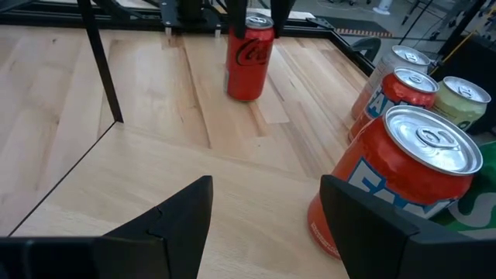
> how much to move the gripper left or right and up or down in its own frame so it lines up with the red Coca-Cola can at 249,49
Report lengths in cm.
left 0.7 and up 5.2
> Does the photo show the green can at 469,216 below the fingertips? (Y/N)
Y
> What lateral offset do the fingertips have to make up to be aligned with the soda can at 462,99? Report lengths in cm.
right 24.6
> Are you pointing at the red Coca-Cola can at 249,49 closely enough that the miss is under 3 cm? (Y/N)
N
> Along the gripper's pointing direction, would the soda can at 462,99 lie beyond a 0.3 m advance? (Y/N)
N
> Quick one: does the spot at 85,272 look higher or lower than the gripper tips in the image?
lower
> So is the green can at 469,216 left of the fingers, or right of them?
right
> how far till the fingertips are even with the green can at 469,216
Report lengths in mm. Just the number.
39
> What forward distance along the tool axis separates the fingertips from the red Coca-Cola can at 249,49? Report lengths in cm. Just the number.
28.0
